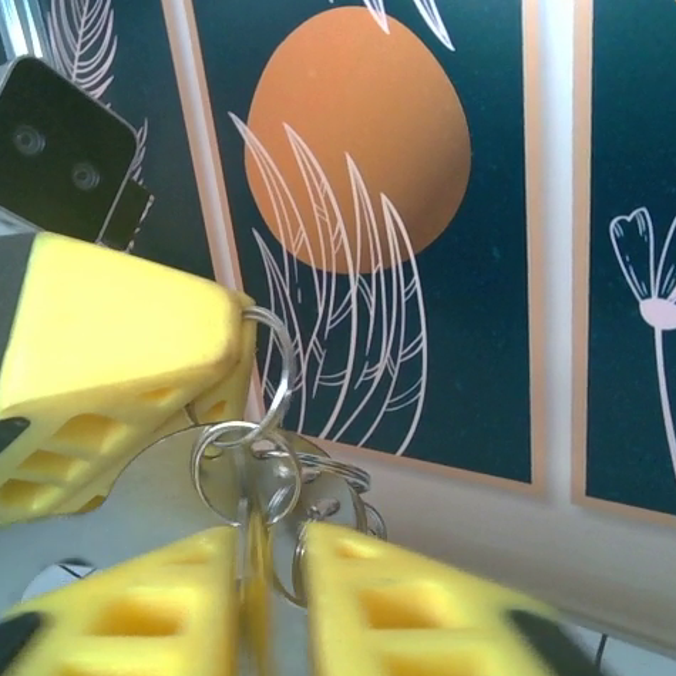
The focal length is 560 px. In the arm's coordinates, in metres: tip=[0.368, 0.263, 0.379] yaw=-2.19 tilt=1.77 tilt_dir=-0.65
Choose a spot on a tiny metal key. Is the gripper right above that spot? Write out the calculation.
Tiny metal key: at (258, 538)
Spot straight below the gripper: (273, 554)
Offset right in the picture ≈ -0.001 m
Offset up in the picture ≈ -0.004 m
Picture right, in the arm's axes = (cos(yaw), sin(yaw)) = (cos(-2.19), sin(-2.19)) = (-0.580, -0.814)
Picture up, in the arm's axes = (-sin(yaw), cos(yaw)) = (0.814, -0.580)
Move = offset right × picture right + offset up × picture up = -0.001 × (-0.580, -0.814) + (-0.004) × (0.814, -0.580) = (-0.003, 0.003) m
Goal = tip + move = (0.368, 0.263) + (-0.003, 0.003) = (0.365, 0.266) m
Distance to move = √((-0.003)² + 0.003²) = 0.004 m
Lined up (within 0.02 m)? 0.004 < 0.02, so yes
